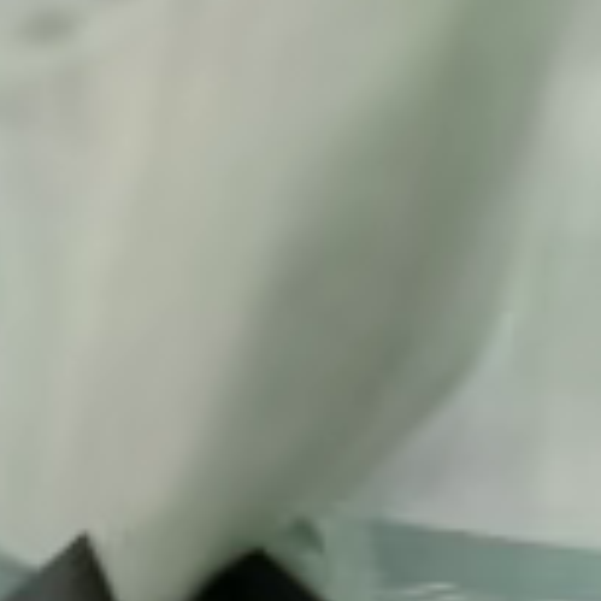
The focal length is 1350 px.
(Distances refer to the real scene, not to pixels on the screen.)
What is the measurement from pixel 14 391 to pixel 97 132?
91mm

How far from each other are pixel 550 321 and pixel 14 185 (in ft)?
0.622

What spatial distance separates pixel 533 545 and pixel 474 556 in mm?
16

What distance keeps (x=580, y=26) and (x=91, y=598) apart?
23.2cm

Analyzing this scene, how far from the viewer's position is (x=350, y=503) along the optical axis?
1.244ft

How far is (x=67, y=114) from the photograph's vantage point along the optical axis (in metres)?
0.430

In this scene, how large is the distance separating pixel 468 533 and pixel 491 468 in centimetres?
1.8

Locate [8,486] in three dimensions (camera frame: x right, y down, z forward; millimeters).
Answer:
(-97, 62, 442)

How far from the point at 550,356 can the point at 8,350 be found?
0.186 meters

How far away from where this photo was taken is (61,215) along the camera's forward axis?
430 mm

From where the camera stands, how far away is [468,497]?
36.1cm

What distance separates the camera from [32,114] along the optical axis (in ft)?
1.442

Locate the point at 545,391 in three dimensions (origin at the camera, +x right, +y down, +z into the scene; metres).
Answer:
(0.061, 0.023, 0.350)

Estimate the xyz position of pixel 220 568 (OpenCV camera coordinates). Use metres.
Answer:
(-0.010, 0.034, 0.171)

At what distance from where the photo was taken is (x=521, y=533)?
352 mm

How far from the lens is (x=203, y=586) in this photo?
0.171 meters

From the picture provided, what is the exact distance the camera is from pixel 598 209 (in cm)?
34.2

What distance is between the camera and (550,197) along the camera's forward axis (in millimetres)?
350
